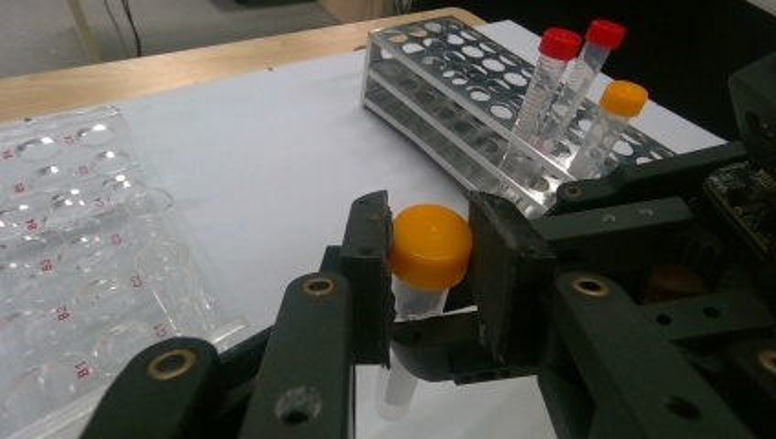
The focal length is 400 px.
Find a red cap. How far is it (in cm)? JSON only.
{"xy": [560, 41], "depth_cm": 22.1}
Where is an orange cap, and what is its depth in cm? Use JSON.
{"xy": [623, 99], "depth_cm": 20.5}
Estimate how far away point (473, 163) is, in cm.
31.1
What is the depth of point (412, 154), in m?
0.346
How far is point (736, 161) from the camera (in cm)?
12.3
